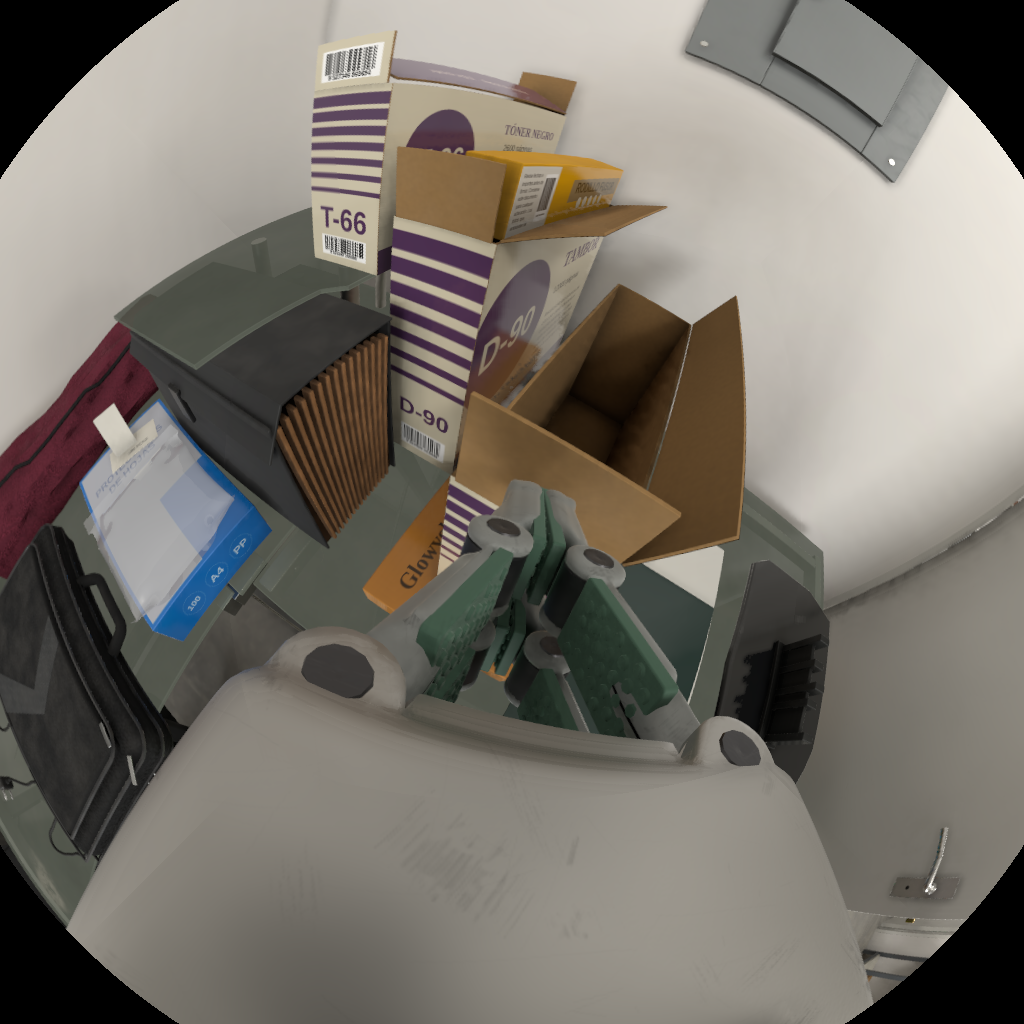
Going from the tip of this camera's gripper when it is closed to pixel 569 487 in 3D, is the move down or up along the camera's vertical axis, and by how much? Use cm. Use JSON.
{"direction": "up", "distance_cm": 3.0}

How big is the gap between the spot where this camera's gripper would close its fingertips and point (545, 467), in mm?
55

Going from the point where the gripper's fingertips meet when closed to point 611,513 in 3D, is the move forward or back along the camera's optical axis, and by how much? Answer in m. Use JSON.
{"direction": "forward", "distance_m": 0.039}

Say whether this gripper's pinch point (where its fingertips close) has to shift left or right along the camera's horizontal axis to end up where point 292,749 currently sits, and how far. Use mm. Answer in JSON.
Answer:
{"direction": "left", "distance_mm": 22}

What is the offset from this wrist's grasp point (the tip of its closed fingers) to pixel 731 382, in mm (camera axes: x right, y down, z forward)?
(163, -116, 104)

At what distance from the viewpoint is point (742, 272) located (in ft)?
1.44

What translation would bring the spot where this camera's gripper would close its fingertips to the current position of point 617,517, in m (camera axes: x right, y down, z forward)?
(0.046, -0.016, 0.039)

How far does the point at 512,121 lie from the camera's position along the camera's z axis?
26.6 centimetres

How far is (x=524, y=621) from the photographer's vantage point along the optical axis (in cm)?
10.7

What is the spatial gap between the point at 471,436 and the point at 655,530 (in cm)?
9.7

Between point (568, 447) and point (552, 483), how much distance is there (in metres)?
0.03

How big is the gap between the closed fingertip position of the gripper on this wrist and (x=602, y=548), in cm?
7.8

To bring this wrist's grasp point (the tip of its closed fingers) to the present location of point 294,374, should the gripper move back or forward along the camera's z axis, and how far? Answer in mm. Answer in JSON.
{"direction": "forward", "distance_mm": 115}

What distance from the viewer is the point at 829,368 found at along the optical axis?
1.512 ft

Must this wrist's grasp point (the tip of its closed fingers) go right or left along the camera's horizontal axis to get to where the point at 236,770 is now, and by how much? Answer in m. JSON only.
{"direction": "left", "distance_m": 0.025}

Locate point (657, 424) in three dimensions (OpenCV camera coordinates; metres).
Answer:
(0.129, -0.078, 0.303)

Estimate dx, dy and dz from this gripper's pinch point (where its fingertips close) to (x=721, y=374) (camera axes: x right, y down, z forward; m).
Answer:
(0.168, -0.131, 0.125)

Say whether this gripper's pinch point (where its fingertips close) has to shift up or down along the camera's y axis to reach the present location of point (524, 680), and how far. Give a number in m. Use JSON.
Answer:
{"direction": "down", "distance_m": 0.029}

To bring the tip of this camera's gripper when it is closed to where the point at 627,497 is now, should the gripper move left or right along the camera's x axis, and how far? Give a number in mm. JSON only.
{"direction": "right", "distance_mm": 47}
